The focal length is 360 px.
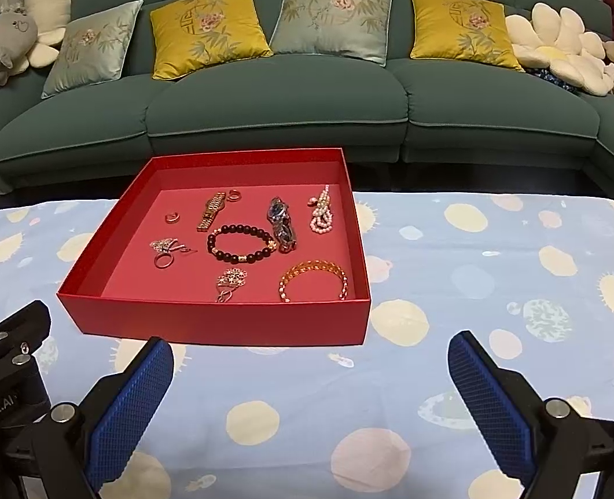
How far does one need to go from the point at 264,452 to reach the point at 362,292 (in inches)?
5.10

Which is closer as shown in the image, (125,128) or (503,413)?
(503,413)

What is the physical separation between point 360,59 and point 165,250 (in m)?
1.026

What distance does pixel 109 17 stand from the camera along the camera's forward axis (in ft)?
3.400

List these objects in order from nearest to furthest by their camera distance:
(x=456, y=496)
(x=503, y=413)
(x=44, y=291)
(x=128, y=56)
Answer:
(x=503, y=413) → (x=456, y=496) → (x=44, y=291) → (x=128, y=56)

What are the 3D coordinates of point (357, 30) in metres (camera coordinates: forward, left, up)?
(1.032, -0.171, 0.737)

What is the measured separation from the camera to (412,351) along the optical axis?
247 mm

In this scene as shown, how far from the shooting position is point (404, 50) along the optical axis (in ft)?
3.670

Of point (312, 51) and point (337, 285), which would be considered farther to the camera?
point (312, 51)

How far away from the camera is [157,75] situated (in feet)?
3.386

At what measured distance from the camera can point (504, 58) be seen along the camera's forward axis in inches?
38.72

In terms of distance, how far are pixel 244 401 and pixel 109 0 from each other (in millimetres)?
1750

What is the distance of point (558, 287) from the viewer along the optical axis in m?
0.280

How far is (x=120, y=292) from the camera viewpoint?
298 millimetres

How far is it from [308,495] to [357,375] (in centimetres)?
9.1

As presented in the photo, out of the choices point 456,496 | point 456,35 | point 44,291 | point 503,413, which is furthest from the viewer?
point 456,35

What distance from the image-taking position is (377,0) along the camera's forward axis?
3.339ft

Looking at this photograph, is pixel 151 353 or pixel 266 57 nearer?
pixel 151 353

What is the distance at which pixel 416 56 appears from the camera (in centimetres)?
106.5

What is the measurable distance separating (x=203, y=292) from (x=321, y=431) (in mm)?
158

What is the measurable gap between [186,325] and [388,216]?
0.238m

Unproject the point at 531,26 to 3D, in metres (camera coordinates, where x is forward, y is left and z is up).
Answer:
(1.037, -0.934, 0.910)

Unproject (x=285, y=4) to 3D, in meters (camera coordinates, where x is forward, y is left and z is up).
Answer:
(1.091, 0.080, 0.903)
